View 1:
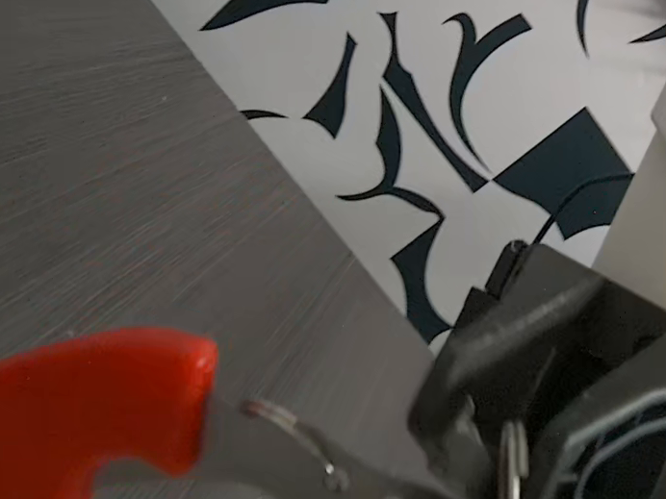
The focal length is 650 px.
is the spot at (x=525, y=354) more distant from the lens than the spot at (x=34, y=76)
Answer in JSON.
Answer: {"value": false}
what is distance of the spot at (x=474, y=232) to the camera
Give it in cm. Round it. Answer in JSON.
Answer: {"value_cm": 75}
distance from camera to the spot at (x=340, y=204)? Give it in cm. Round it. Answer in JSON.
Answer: {"value_cm": 79}
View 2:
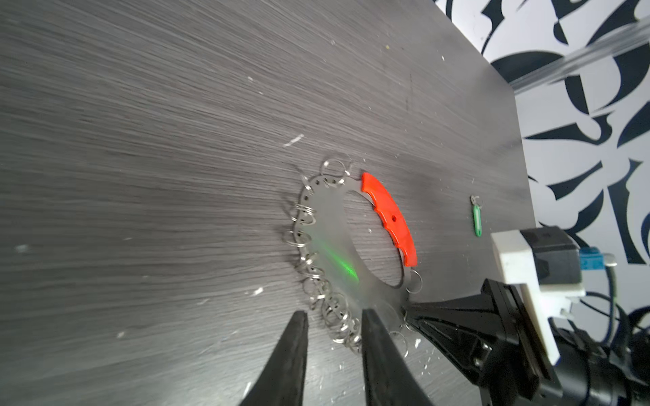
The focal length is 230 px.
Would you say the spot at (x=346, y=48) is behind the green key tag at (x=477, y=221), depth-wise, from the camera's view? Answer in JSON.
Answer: {"value": false}
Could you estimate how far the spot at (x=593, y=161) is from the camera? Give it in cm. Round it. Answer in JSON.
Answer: {"value_cm": 55}
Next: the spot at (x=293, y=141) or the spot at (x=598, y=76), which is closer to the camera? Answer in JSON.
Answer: {"value": "spot at (x=293, y=141)"}
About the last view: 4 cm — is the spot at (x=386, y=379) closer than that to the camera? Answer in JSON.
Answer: {"value": false}
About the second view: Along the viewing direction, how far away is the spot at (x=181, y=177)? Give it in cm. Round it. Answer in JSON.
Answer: {"value_cm": 14}
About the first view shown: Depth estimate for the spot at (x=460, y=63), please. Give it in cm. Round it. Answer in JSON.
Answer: {"value_cm": 69}
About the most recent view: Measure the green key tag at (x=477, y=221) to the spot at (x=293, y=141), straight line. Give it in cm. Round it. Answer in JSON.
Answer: {"value_cm": 34}
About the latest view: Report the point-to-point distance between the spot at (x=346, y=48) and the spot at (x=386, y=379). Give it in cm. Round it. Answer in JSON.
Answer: {"value_cm": 28}
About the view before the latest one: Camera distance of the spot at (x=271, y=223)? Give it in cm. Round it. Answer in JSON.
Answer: {"value_cm": 67}
